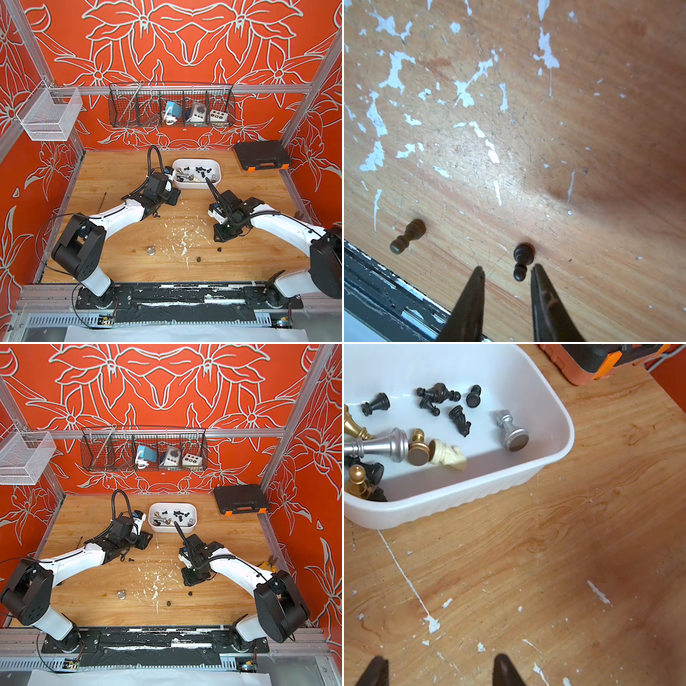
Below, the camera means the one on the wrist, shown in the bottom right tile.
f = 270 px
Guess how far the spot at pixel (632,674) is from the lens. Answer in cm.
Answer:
28.4 centimetres
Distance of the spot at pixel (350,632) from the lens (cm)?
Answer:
17.6 centimetres
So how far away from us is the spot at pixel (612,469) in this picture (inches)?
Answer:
15.9 inches
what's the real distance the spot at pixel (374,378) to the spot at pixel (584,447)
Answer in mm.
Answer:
278 millimetres
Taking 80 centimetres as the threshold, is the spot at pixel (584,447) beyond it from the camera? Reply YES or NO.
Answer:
NO
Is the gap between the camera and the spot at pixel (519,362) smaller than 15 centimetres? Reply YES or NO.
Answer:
NO
